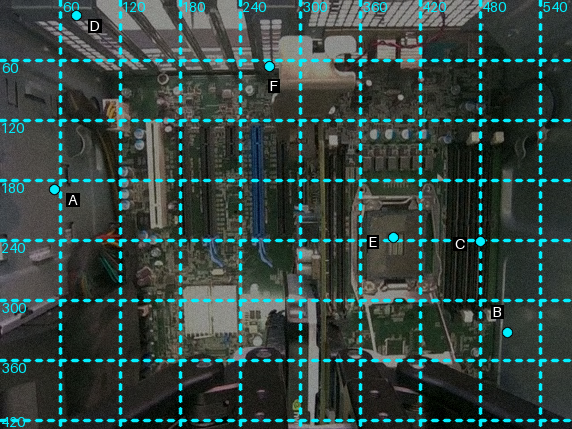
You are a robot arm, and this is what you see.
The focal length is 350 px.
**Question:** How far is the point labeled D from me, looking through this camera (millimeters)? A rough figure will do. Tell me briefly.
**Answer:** It's about 183 millimetres away.

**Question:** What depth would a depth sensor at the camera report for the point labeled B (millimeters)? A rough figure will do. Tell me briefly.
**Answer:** Depth: 297 millimetres.

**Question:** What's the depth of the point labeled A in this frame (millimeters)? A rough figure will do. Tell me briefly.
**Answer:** Maybe 221 millimetres.

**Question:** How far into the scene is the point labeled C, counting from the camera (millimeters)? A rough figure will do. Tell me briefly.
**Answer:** I'd estimate 301 millimetres.

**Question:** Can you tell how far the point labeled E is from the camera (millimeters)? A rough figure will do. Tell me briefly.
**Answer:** Looks like 299 millimetres.

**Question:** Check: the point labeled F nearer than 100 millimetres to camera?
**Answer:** No

